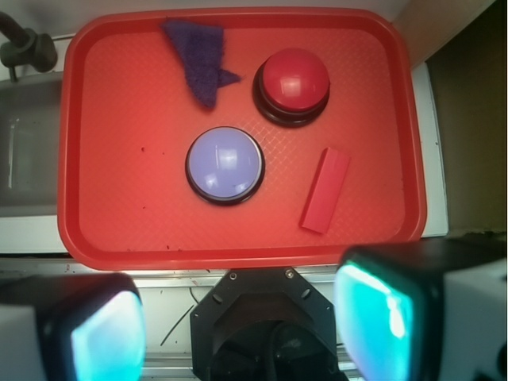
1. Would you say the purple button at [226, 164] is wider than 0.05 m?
Yes
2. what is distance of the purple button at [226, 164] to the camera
0.273 m
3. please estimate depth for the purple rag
0.289 m
